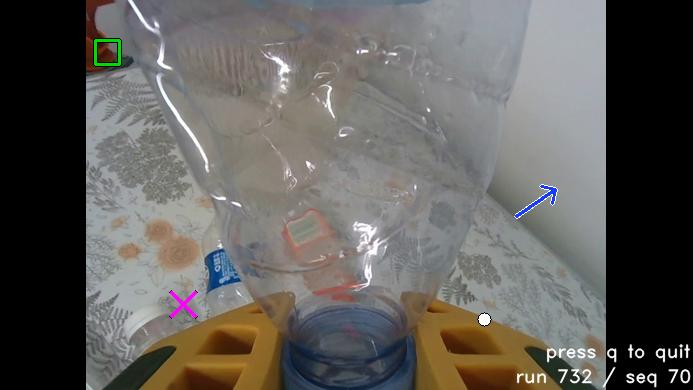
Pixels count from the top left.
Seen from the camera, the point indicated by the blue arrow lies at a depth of 20.3 inches.
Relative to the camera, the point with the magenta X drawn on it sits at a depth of 14.2 inches.
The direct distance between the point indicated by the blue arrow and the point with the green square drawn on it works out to 32.4 inches.
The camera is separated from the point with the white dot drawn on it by 2.9 inches.
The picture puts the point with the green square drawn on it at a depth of 23.1 inches.
